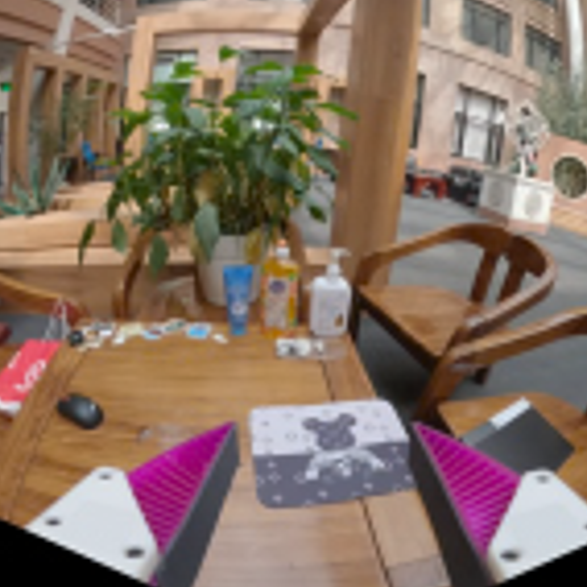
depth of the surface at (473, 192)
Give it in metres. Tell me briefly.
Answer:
Approximately 6.19m.
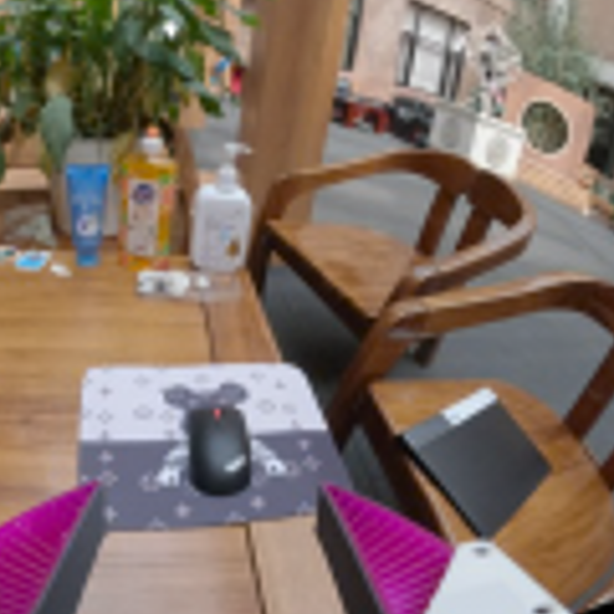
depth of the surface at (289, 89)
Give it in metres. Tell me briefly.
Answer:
Approximately 1.60m.
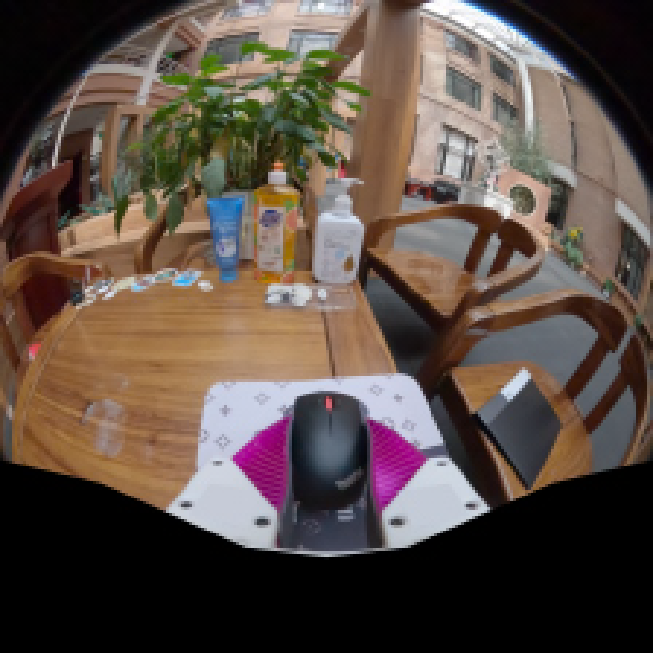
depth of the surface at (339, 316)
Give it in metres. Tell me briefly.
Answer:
Approximately 0.40m.
